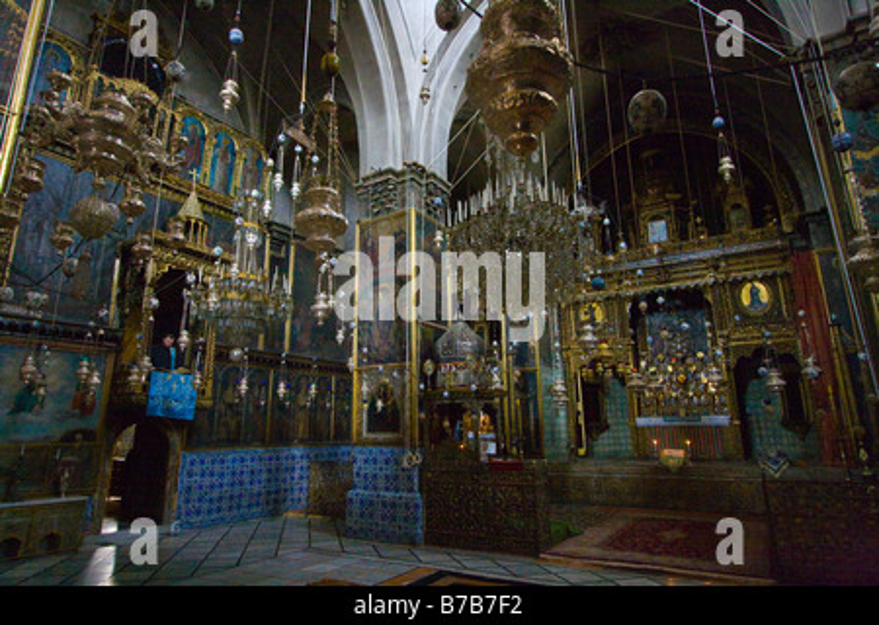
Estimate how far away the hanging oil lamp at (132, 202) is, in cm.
374.2
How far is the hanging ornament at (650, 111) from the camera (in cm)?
352.1
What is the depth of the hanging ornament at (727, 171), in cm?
398.1
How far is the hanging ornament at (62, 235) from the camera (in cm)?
447.3
